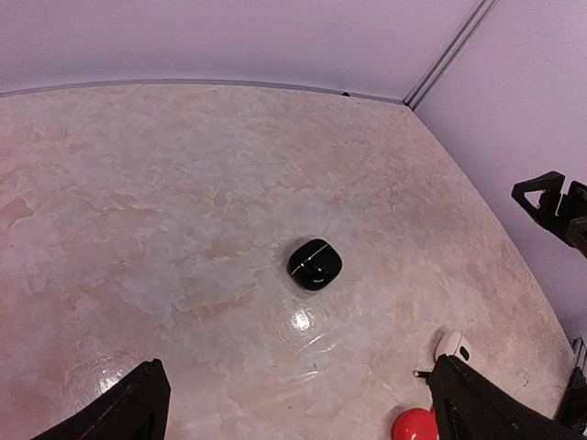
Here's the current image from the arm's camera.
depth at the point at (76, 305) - 20.7cm.
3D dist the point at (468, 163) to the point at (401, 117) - 20.8cm.
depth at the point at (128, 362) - 20.3cm.
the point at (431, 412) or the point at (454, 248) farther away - The point at (454, 248).
